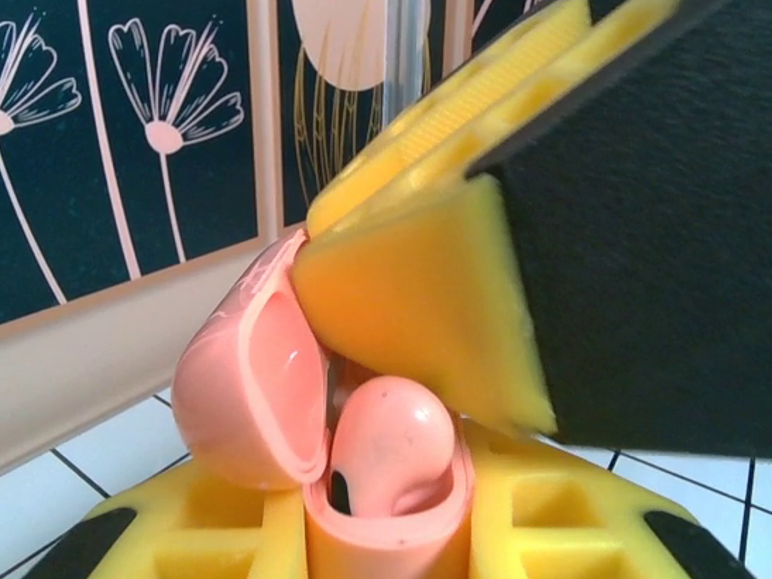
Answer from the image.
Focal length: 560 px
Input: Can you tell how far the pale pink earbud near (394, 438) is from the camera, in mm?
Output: 65 mm
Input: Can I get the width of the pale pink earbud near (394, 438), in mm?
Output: 14 mm
